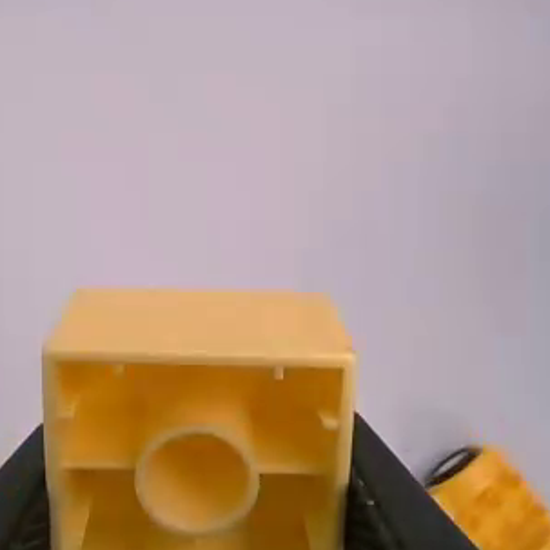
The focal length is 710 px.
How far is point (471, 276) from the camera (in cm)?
41.1
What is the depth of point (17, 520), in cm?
6.6
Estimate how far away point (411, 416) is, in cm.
35.9
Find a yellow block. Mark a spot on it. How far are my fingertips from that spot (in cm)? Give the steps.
Where the fingertips would meet: pixel (197, 454), depth ≈ 9.5 cm
Yellow block: pixel (196, 382), depth ≈ 8.2 cm
Ahead = object depth − fingertip depth = 8.2 − 9.5 = -1.3 cm
Right of the fingertips ≈ 0.0 cm
Down from the fingertips ≈ -1.3 cm
Straight-line distance = √(ahead² + right² + down²) = √((-1.3)² + 0.0² + (-1.3)²) = 1.8 cm
